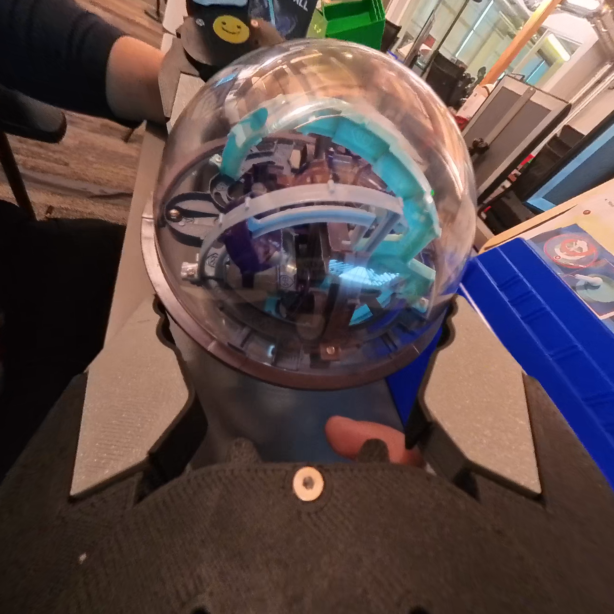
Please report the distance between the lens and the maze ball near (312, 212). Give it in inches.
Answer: Approximately 3.4 inches.
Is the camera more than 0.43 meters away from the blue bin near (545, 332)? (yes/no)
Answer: No.
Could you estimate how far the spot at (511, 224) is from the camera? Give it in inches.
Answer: Approximately 62.4 inches.
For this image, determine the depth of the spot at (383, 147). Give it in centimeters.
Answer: Approximately 9.3 centimeters.
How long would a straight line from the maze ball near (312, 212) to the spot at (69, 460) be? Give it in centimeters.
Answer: Approximately 9.0 centimeters.
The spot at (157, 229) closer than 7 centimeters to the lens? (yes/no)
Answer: No.
